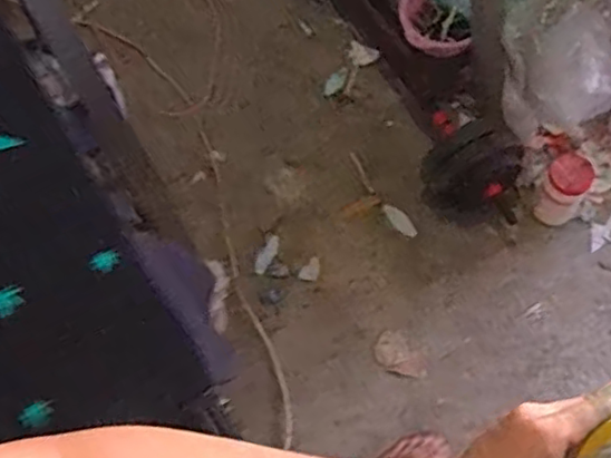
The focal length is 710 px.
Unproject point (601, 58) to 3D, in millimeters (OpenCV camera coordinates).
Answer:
(628, -363, 1478)

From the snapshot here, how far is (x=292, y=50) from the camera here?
1884 mm

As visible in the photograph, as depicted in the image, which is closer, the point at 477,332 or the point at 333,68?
the point at 477,332

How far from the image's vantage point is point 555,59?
1.49m

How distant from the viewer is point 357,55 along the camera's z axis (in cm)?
185.7

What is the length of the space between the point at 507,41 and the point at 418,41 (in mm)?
264

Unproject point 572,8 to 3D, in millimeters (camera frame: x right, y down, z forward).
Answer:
(559, -463, 1467)

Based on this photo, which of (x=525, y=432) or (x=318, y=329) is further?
(x=318, y=329)

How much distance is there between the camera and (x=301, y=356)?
151.7 centimetres

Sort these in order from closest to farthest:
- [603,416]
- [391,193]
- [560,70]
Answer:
1. [603,416]
2. [560,70]
3. [391,193]

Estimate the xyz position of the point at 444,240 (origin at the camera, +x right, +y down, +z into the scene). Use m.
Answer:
(0.316, 0.025, 1.597)

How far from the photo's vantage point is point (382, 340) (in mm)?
1532

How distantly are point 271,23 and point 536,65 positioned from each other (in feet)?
2.44

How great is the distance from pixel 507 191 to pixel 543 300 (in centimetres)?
25.9

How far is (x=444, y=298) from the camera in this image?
1549mm

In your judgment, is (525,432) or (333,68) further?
(333,68)

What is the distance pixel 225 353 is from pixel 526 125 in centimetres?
82.0

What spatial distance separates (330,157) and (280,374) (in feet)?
1.83

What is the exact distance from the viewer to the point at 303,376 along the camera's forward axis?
1.50 meters

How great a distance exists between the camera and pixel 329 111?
1.81m

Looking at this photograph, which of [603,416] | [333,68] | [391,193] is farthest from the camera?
[333,68]

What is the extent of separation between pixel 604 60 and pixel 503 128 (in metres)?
0.25

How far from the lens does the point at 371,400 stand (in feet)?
4.77
